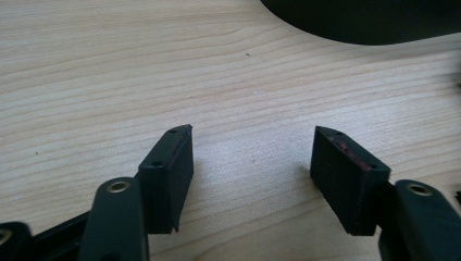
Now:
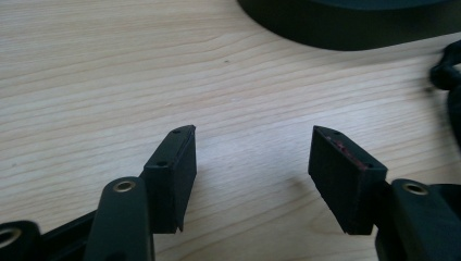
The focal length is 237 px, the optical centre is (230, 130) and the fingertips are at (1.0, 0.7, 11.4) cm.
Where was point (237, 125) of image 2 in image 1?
[260, 118]
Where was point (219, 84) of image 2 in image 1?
[240, 77]
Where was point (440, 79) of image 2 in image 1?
out of view
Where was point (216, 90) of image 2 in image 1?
[238, 83]
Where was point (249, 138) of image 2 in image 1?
[272, 132]
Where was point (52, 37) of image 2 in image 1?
[74, 29]
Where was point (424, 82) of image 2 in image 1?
[457, 77]
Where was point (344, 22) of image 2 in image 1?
[371, 14]
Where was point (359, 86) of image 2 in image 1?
[386, 81]
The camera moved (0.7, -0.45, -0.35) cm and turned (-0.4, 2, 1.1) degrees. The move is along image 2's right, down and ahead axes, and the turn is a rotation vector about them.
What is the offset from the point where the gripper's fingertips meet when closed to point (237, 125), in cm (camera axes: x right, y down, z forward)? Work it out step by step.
Same point in image 1: (260, 118)
Lens distortion: small
Corrected for the turn = (260, 118) rotated by (0.4, -2, -1.1) degrees = (251, 116)
Parallax in x = 251 - 237 = 14 px
Pixels from centre = 251 - 230 = 21 px
Depth = (focal length · move right - pixels from centre · move ahead) / parallax = (237 · 0.7 - 21 · (-0.35)) / 14 = (165.9 - (-7.35)) / 14 = 173.25 / 14 = 12.4 cm
Right of the camera = (x - centre x) · depth / focal length = (237 - 230) · 12.4 / 237 = 0.4 cm
Down from the camera = (y - centre y) · depth / focal length = (125 - 130) · 12.4 / 237 = -0.3 cm
Offset = (right, down, depth) - fingertips = (0.4, -0.3, 12.4) - (1.0, 0.7, 11.4) = (-0.6, -1.0, 1.0) cm
Between the fingers? maybe
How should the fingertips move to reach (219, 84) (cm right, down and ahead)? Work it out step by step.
Same point in image 1: (240, 77)
Lens distortion: small
Corrected for the turn = (240, 77) rotated by (0.4, -2, -1.1) degrees = (231, 75)
Parallax in x = 231 - 219 = 12 px
Pixels from centre = 231 - 230 = 1 px
Depth = (focal length · move right - pixels from centre · move ahead) / parallax = (237 · 0.7 - 1 · (-0.35)) / 12 = (165.9 - (-0.35)) / 12 = 166.25 / 12 = 13.9 cm
Right of the camera = (x - centre x) · depth / focal length = (219 - 230) · 13.9 / 237 = -0.6 cm
Down from the camera = (y - centre y) · depth / focal length = (84 - 130) · 13.9 / 237 = -2.7 cm
Offset = (right, down, depth) - fingertips = (-0.6, -2.7, 13.9) - (1.0, 0.7, 11.4) = (-1.6, -3.4, 2.5) cm
Between the fingers? no
